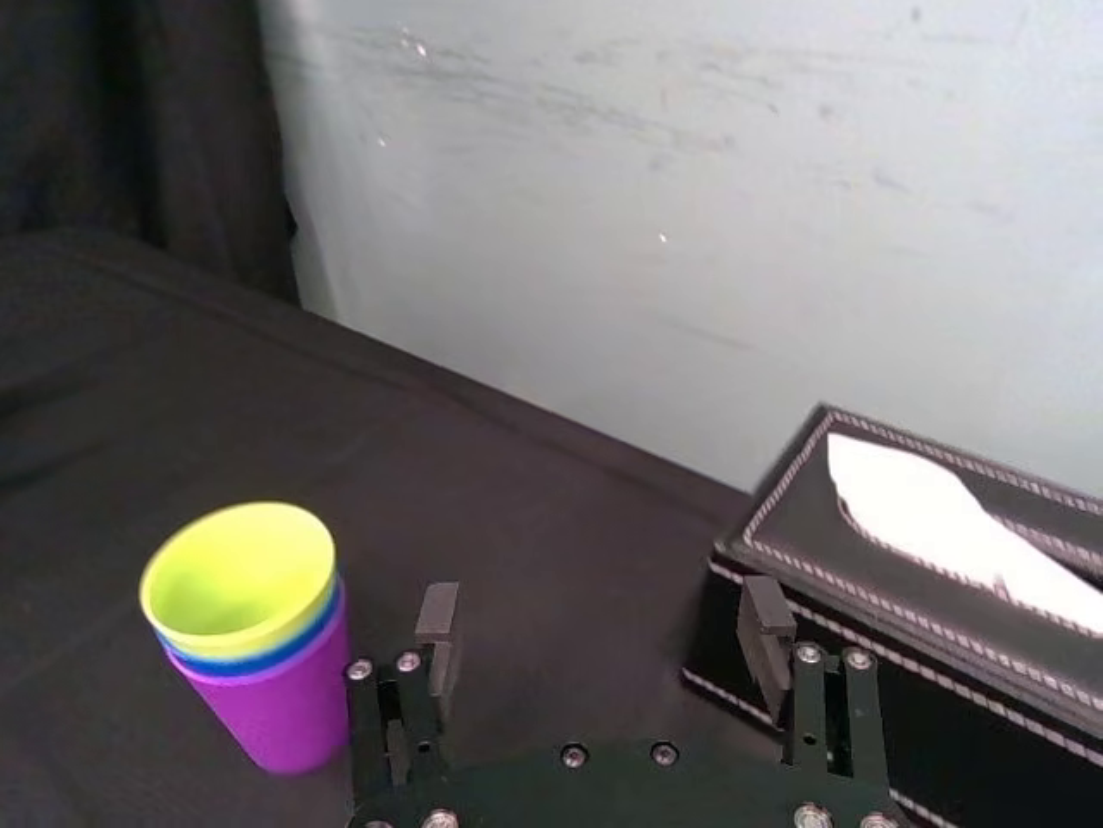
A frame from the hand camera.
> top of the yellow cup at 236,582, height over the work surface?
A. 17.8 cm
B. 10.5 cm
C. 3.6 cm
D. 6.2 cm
B
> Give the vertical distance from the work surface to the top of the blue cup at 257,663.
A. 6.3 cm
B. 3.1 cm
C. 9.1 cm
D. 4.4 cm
C
